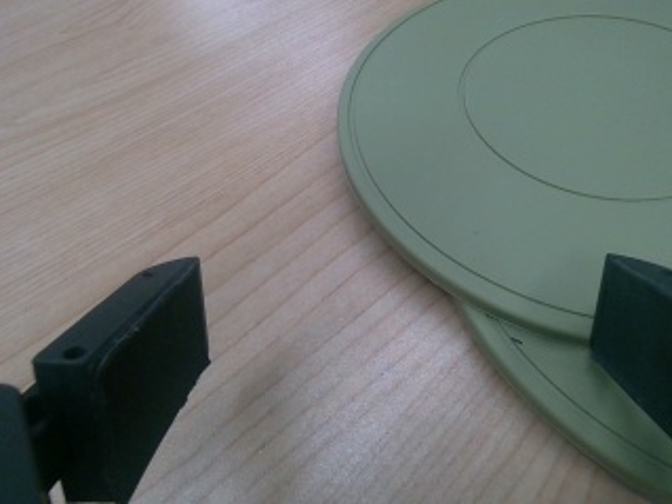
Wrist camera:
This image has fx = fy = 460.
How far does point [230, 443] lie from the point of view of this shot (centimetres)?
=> 10.9
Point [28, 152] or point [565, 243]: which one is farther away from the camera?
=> point [28, 152]
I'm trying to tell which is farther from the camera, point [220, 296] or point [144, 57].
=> point [144, 57]
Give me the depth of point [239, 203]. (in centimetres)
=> 14.9
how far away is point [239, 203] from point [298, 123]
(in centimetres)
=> 3.9
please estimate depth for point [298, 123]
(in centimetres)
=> 16.6
